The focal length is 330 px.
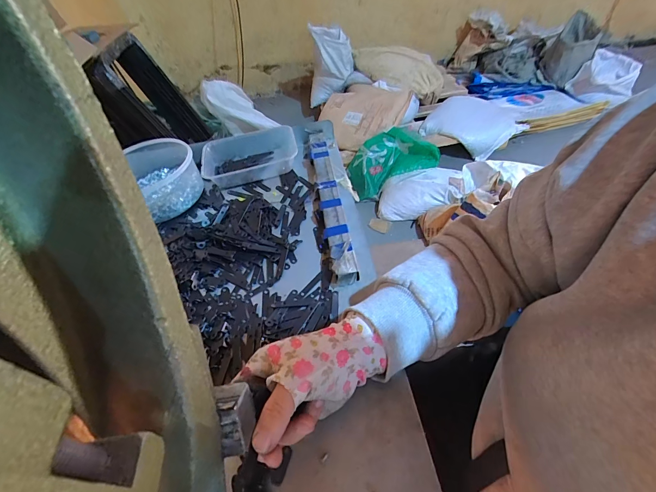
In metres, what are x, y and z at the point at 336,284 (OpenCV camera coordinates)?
(0.010, 0.047, 0.401)

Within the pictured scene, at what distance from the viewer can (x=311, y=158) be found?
0.56 m

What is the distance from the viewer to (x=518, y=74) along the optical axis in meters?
2.33

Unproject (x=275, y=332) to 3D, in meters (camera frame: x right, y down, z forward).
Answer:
(-0.058, 0.097, 0.364)

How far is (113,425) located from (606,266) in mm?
269

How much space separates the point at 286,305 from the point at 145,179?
0.39 metres

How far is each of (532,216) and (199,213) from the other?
0.46 m

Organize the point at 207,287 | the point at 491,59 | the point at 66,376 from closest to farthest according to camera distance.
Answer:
the point at 66,376 < the point at 207,287 < the point at 491,59

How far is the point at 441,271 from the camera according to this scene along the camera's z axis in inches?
12.37

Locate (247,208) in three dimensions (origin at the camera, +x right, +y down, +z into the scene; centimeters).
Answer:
(-12.2, -5.6, 49.2)

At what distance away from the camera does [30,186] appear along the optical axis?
8.8 centimetres

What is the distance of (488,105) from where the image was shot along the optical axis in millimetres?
2072

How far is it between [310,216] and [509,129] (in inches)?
72.38

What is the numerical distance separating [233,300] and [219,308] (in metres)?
0.02

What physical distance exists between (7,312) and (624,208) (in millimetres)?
302

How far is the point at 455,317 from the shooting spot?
0.30m

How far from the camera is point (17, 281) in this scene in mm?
88

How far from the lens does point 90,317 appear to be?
0.333 ft

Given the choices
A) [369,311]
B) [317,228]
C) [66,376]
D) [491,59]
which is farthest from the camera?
[491,59]

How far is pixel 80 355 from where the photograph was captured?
0.10 meters

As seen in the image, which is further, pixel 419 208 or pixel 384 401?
pixel 419 208

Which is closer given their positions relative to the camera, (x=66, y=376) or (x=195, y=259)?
(x=66, y=376)
